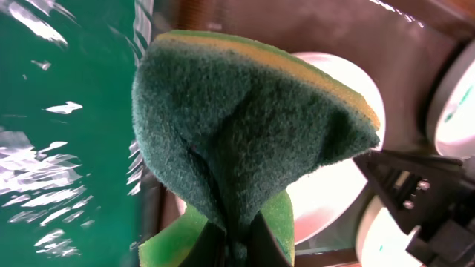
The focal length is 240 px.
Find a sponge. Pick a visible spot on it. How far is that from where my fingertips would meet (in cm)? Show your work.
Where the fingertips would meet: at (235, 219), depth ≈ 9.5 cm
Sponge: at (246, 119), depth ≈ 6.5 cm
Forward = object depth - fingertip depth = 6.5 - 9.5 = -3.0 cm
Right of the fingertips ≈ 0.3 cm
Down from the fingertips ≈ -3.8 cm
Distance = √(forward² + right² + down²) = √((-3.0)² + 0.3² + (-3.8)²) = 4.9 cm
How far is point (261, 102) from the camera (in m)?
0.063
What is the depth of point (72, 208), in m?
0.167
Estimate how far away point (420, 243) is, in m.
0.175
